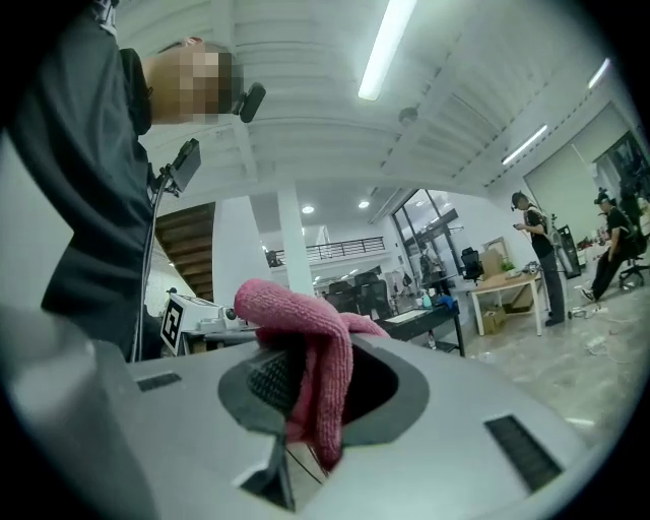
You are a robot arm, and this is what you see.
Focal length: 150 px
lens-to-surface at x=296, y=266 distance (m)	1.45
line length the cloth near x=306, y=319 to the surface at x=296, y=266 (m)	1.40
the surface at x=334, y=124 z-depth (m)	1.40
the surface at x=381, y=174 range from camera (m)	2.07
